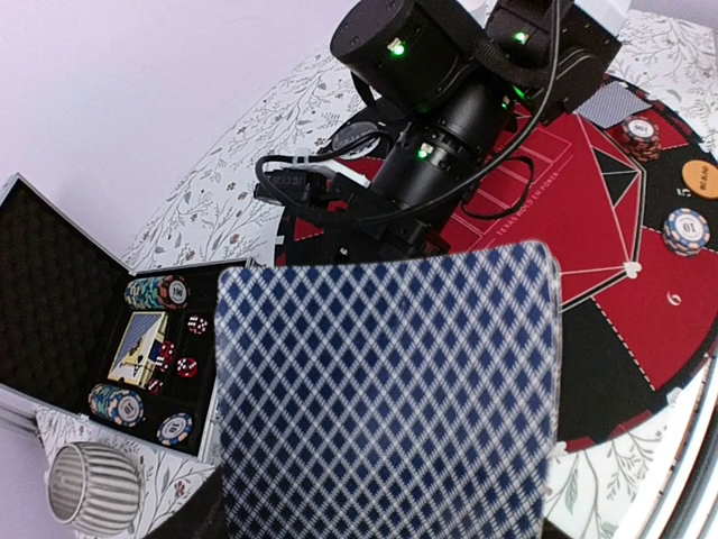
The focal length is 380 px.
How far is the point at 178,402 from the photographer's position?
33.1 cm

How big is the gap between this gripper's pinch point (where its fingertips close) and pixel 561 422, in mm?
197

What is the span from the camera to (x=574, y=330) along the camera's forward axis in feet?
0.82

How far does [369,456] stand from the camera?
0.06 meters

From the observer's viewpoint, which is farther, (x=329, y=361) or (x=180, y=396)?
(x=180, y=396)

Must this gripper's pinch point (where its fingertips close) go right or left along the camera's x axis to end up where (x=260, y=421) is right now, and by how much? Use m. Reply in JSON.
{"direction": "left", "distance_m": 0.018}

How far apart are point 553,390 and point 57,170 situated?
619mm

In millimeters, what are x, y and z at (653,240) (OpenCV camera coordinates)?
(250, -20, 254)

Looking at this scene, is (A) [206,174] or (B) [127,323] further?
(A) [206,174]

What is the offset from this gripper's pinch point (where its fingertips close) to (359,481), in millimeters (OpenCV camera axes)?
(0, -15, -36)

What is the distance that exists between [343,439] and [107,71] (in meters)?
0.61

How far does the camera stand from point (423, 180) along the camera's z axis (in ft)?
0.71

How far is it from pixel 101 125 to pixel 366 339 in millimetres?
594

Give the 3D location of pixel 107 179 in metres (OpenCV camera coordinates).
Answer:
(-0.385, -0.132, 0.496)

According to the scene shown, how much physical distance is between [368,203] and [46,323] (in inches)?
14.75

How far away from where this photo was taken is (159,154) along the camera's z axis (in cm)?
55.1

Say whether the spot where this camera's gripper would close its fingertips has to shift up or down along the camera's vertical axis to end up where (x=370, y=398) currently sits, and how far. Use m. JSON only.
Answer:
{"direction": "up", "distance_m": 0.030}

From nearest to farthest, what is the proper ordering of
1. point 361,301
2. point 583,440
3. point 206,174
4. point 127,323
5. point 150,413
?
point 361,301, point 583,440, point 150,413, point 127,323, point 206,174

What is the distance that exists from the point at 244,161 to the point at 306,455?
543mm

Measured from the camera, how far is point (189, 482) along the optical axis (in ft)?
0.98

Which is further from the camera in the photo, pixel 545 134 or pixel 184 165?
pixel 184 165

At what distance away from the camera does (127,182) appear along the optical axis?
1.722 ft

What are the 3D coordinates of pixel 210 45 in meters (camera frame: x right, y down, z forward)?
(-0.244, -0.366, 0.537)

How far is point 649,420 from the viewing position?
0.19 metres

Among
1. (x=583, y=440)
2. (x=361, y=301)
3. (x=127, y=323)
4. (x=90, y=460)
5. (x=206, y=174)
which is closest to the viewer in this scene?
(x=361, y=301)

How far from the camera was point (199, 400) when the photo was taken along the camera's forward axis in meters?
0.30

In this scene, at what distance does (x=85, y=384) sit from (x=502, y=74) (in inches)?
19.86
